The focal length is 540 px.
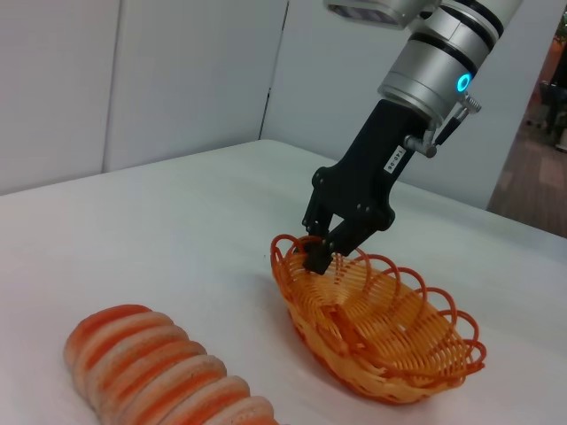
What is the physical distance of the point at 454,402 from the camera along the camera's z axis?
34.4cm

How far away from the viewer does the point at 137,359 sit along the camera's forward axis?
0.26m

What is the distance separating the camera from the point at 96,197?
20.09 inches

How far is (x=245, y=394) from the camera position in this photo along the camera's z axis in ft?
0.85

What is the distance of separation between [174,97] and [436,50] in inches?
14.61

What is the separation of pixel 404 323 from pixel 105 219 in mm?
266

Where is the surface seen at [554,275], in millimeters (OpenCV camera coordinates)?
(301, 66, 594)

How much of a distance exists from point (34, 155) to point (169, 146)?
202 millimetres

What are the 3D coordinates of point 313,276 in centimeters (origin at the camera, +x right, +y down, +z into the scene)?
(2.6, 4.5, 39.0)

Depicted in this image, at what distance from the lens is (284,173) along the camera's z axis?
0.73 m

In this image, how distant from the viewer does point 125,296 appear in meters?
0.37

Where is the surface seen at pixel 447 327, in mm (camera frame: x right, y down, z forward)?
(111, 74, 356)

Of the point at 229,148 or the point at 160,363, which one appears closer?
the point at 160,363

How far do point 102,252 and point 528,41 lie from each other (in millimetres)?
620

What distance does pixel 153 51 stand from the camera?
0.58 metres

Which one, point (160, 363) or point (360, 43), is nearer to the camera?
point (160, 363)

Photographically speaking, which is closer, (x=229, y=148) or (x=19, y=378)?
(x=19, y=378)

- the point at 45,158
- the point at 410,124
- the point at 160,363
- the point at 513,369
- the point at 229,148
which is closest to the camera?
the point at 160,363

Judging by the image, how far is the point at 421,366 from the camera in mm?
340

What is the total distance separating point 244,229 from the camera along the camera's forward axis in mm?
520

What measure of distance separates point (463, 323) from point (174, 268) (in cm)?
23.9

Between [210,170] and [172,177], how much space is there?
0.07 meters

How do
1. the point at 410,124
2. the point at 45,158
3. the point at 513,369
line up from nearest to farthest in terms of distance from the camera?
the point at 410,124 → the point at 513,369 → the point at 45,158
